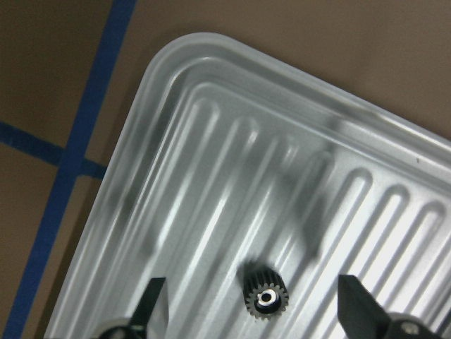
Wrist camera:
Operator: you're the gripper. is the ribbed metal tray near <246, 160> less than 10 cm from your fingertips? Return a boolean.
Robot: true
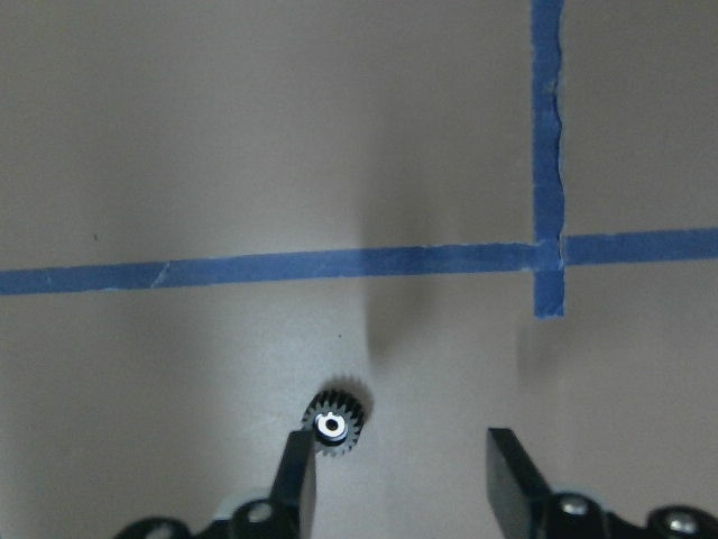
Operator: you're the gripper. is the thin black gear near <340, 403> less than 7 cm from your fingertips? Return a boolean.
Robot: true
